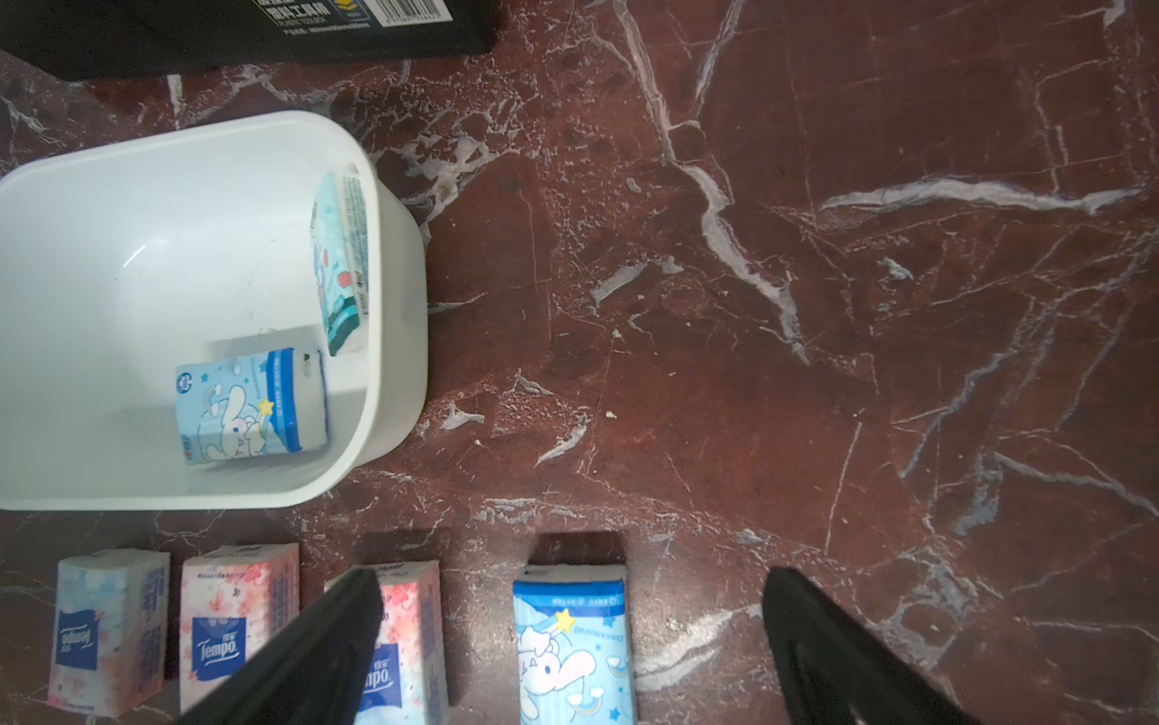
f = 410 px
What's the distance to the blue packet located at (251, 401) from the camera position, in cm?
Estimated at 21.5 centimetres.
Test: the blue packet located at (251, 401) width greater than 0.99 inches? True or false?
True
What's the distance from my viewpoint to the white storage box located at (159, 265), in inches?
10.5 inches or so.
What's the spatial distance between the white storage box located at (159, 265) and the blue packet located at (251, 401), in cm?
Just about 13.9 centimetres.
